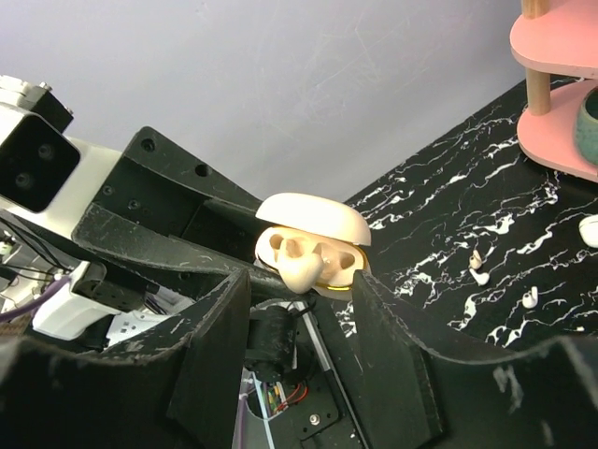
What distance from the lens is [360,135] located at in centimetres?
70.7

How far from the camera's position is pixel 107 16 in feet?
1.589

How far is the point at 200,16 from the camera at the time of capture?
0.513 m

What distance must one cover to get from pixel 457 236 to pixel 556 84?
0.336 meters

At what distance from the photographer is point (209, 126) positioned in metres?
0.613

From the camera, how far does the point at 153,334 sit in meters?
0.084

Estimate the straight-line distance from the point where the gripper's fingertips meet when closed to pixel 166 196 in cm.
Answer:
10.8

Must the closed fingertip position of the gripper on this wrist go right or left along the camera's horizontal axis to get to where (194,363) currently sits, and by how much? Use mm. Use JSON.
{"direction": "left", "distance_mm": 20}

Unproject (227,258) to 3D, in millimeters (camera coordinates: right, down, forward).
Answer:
(-37, 15, 179)

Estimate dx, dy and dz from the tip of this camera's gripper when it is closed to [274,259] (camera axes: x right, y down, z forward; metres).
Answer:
(-0.011, -0.005, 0.017)

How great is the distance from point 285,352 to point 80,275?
0.823 feet

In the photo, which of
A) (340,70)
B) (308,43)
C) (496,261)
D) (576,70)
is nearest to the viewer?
(576,70)

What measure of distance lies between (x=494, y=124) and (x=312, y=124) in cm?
33.2

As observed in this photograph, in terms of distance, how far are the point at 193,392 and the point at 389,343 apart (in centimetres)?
4.3

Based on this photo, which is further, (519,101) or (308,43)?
(519,101)

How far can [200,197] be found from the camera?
0.204 metres

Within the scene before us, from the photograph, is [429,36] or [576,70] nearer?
[576,70]

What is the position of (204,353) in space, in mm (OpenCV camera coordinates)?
(-22, 27, 80)

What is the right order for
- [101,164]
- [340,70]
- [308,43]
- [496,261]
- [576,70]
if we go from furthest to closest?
[340,70] > [308,43] > [496,261] > [576,70] > [101,164]

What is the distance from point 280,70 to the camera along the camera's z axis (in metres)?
0.590

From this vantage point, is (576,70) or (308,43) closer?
(576,70)

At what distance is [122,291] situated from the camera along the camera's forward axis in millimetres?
316

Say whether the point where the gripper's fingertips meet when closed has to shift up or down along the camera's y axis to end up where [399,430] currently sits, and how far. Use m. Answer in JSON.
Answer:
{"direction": "down", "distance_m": 0.022}

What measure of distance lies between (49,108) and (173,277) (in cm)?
11.0

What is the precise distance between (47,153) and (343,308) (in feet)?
1.610

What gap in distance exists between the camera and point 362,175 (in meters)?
0.744

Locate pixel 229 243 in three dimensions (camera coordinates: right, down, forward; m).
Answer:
(-0.046, 0.010, 0.231)
